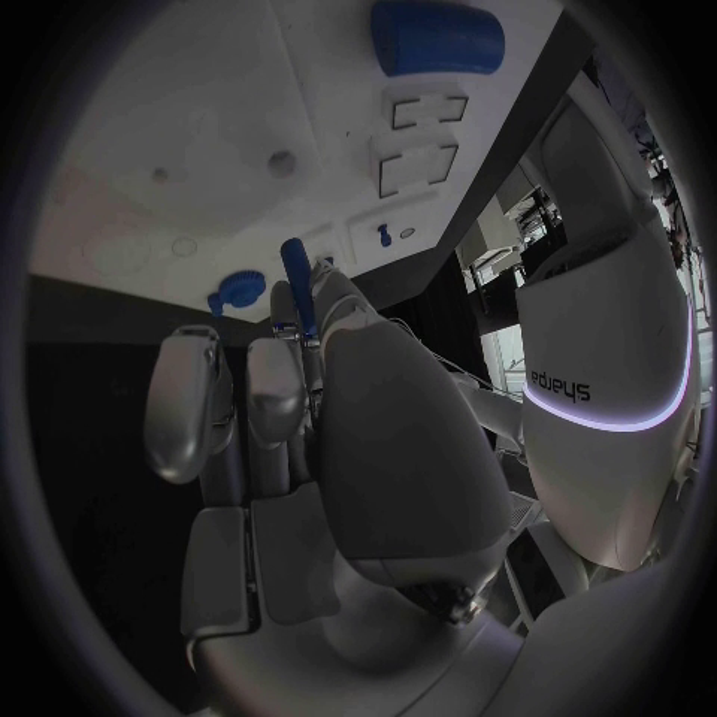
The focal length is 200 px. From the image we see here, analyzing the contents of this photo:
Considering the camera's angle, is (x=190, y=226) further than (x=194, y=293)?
No

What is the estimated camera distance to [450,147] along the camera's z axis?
11.0cm

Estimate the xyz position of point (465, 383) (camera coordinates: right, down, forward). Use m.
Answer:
(0.357, 0.065, 0.578)

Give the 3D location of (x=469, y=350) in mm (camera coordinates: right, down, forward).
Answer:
(812, -41, 1260)

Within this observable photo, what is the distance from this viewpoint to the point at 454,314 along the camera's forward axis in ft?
4.225

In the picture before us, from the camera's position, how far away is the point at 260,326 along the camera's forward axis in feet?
1.357

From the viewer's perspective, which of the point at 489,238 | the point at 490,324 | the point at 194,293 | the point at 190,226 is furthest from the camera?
the point at 490,324

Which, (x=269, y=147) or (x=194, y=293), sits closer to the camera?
(x=269, y=147)

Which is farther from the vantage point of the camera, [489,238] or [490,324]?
[490,324]

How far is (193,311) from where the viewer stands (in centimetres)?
22.6

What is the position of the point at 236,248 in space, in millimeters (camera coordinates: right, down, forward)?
(-114, -86, 166)

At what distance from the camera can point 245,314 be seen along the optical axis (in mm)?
322

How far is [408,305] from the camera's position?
1.337 metres

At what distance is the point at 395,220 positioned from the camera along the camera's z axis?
0.707 feet

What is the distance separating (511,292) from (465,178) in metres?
1.458

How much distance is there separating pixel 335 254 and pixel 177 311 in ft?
0.740

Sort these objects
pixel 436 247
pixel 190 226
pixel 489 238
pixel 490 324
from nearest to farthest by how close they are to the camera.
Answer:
pixel 190 226
pixel 436 247
pixel 489 238
pixel 490 324

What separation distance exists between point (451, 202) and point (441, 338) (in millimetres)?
1191

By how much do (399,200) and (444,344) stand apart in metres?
1.257

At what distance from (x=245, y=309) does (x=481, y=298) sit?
4.746 ft

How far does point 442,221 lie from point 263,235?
9.85 inches

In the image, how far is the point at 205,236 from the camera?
127 mm

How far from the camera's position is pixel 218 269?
7.12 inches
